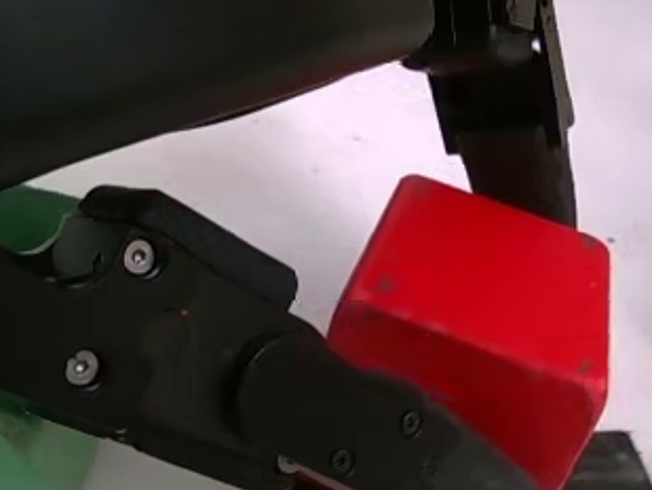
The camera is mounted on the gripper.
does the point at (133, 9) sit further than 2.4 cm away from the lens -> Yep.
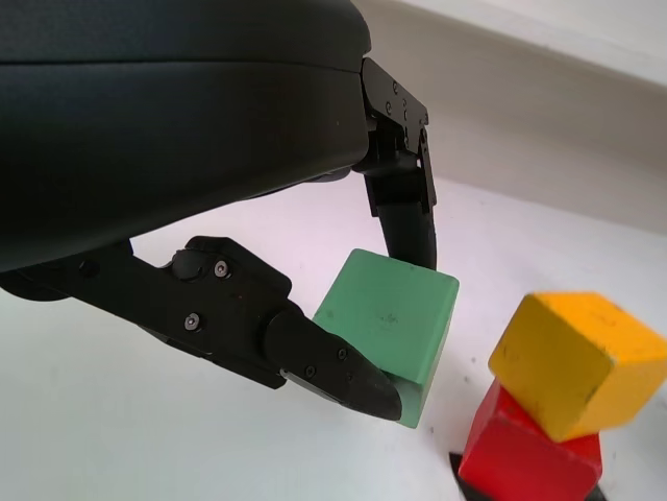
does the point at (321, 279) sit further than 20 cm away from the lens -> Yep.
